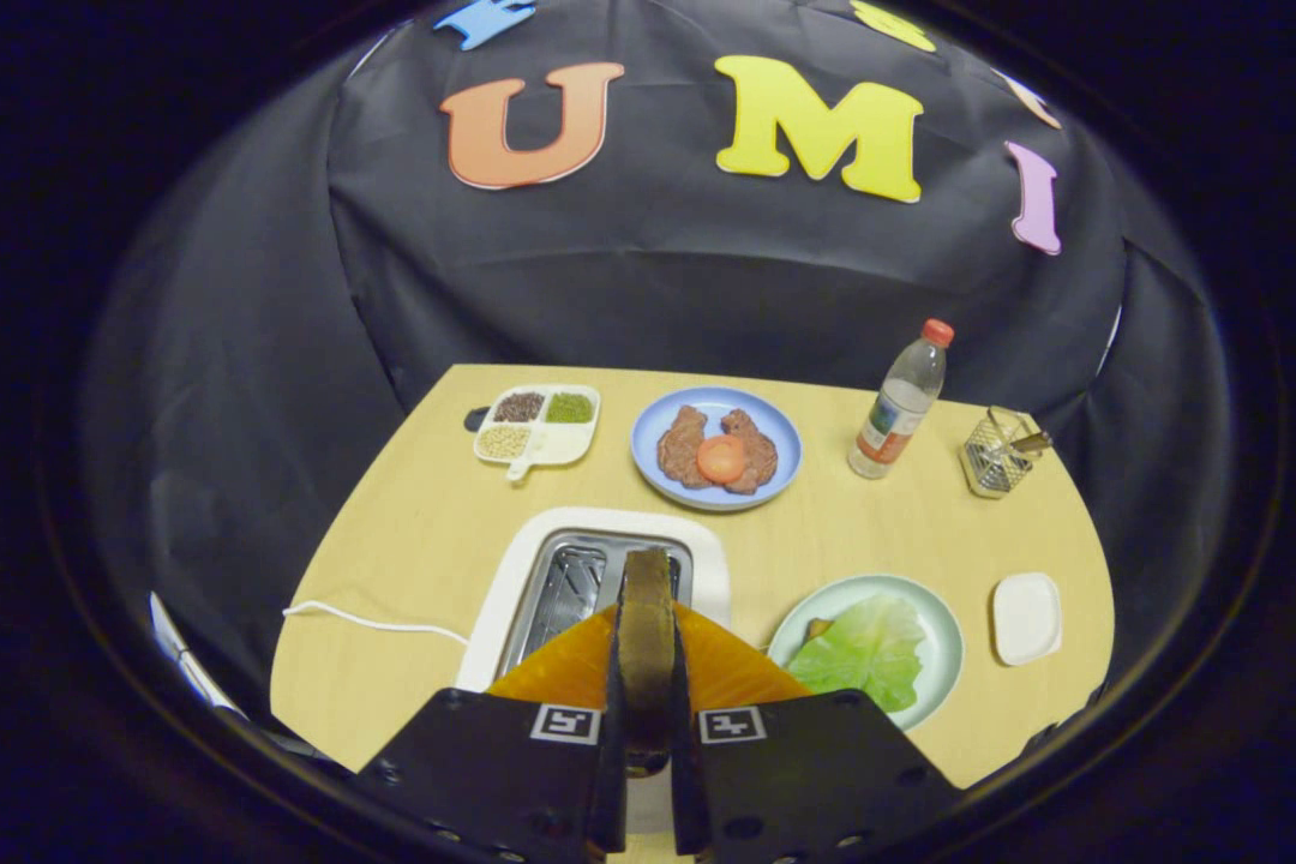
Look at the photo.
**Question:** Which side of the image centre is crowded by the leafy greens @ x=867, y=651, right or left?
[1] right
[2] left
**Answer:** 1

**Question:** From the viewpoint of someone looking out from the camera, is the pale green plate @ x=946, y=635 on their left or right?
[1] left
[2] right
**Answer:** 2

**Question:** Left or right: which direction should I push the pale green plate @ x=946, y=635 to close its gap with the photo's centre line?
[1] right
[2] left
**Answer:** 2

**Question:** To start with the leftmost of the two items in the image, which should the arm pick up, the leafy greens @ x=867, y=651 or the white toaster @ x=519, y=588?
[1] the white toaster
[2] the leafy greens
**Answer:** 1

